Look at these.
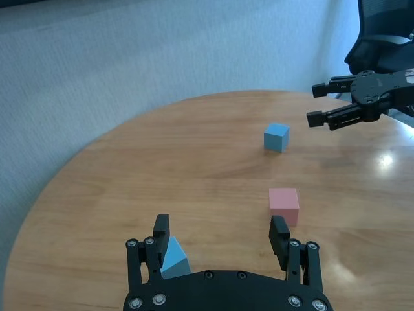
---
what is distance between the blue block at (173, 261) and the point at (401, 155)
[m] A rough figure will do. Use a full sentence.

A string stretched from the blue block at (173, 261) to the point at (401, 155) would measure 0.34 metres.

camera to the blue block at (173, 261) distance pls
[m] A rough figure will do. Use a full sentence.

The blue block at (173, 261) has a depth from the camera of 0.23 metres.

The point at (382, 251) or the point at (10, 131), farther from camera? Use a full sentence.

For the point at (382, 251) versus the point at (10, 131), the deeper object is the point at (10, 131).

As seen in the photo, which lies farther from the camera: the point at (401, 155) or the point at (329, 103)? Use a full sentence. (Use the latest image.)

As for the point at (401, 155) and the point at (329, 103), the farther away is the point at (329, 103).

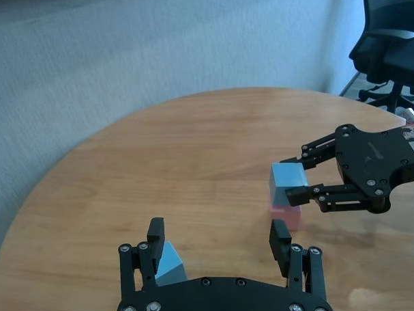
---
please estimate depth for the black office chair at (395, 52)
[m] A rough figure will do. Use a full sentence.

The black office chair at (395, 52) has a depth from the camera of 1.46 metres.

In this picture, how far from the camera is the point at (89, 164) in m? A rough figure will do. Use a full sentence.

Judging by eye, the point at (89, 164) is 0.43 metres from the camera.

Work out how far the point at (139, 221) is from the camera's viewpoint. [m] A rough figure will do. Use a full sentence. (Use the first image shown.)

The point at (139, 221) lies at roughly 0.32 metres from the camera.

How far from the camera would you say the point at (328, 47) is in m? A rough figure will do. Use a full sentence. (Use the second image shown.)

Judging by eye, the point at (328, 47) is 1.51 metres from the camera.

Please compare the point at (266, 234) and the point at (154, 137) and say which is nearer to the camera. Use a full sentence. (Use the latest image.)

Comparing the point at (266, 234) with the point at (154, 137), the nearer to the camera is the point at (266, 234).

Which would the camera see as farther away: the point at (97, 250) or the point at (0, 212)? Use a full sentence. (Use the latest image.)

Seen from the camera, of the point at (97, 250) and the point at (0, 212) the further one is the point at (0, 212).

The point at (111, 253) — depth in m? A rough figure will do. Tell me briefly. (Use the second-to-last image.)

The depth of the point at (111, 253) is 0.29 metres.

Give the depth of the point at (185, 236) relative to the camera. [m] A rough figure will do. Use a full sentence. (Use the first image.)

The point at (185, 236) appears at a camera distance of 0.29 metres.

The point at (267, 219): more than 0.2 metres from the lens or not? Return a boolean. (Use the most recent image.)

true

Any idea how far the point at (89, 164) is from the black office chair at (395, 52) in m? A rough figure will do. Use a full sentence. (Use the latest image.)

The distance from the point at (89, 164) to the black office chair at (395, 52) is 1.68 metres.

